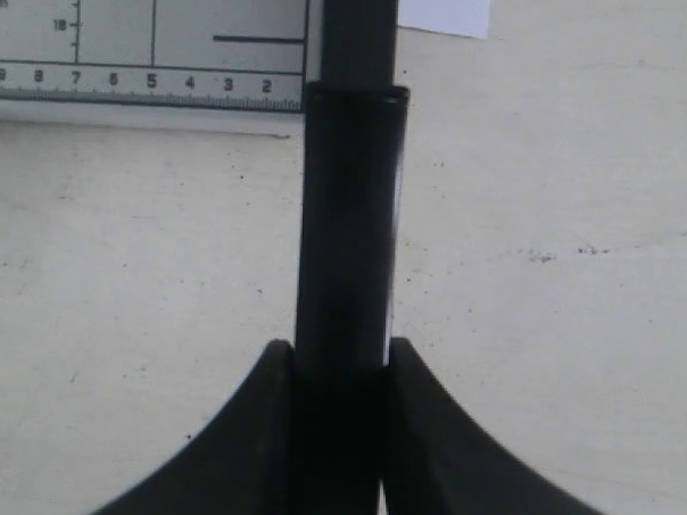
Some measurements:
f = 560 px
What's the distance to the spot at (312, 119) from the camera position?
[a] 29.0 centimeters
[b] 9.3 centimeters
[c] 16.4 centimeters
b

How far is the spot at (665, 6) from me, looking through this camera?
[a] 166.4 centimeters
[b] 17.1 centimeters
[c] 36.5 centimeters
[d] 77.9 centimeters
b

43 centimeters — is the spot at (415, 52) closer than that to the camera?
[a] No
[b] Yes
b

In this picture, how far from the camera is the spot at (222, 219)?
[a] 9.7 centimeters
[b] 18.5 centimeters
b

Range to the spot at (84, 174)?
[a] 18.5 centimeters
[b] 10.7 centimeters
a

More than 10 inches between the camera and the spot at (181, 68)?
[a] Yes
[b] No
b

